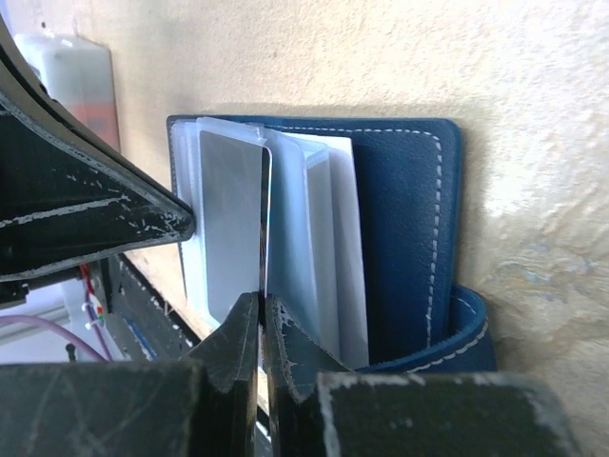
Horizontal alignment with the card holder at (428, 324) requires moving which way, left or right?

right

